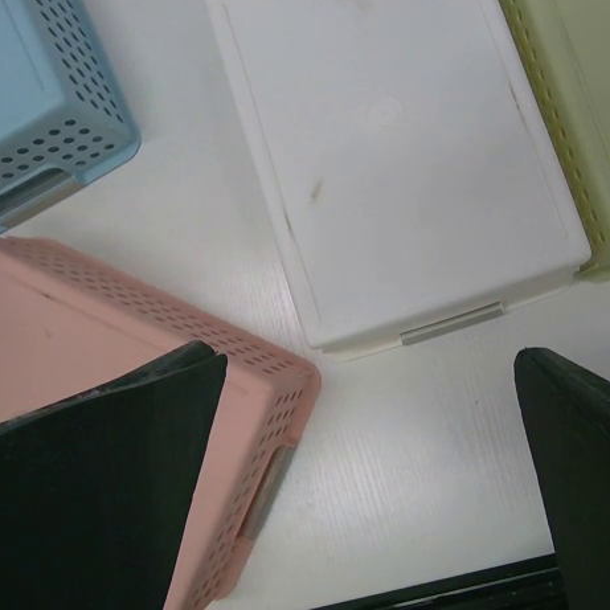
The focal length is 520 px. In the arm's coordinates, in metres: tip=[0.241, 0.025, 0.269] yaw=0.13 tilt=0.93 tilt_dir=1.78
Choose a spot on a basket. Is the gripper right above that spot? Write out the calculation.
Basket: pixel (41, 308)
Spot straight below the gripper: (408, 333)
Offset right in the picture ≈ -0.253 m
Offset up in the picture ≈ 0.016 m
Picture right, in the arm's axes = (cos(yaw), sin(yaw)) = (cos(0.13), sin(0.13)) = (0.992, 0.130)
Picture up, in the arm's axes = (-sin(yaw), cos(yaw)) = (-0.130, 0.992)
Move = offset right × picture right + offset up × picture up = -0.253 × (0.992, 0.130) + 0.016 × (-0.130, 0.992) = (-0.253, -0.017) m
Goal = tip + move = (0.241, 0.025) + (-0.253, -0.017) = (-0.012, 0.008) m
Length of the move = √((-0.253)² + (-0.017)²) = 0.254 m
Lined up (within 0.02 m)? 0.254 ≥ 0.02, so no
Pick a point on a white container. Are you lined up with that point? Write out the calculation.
White container: pixel (421, 205)
Spot straight below the gripper: (408, 333)
Offset right in the picture ≈ 0.011 m
Offset up in the picture ≈ 0.083 m
Picture right, in the arm's axes = (cos(yaw), sin(yaw)) = (cos(0.13), sin(0.13)) = (0.992, 0.130)
Picture up, in the arm's axes = (-sin(yaw), cos(yaw)) = (-0.130, 0.992)
Move = offset right × picture right + offset up × picture up = 0.011 × (0.992, 0.130) + 0.083 × (-0.130, 0.992) = (0.000, 0.084) m
Goal = tip + move = (0.241, 0.025) + (0.000, 0.084) = (0.241, 0.109) m
Length of the move = √(0.000² + 0.084²) = 0.084 m
Lined up (within 0.02 m)? 0.084 ≥ 0.02, so no
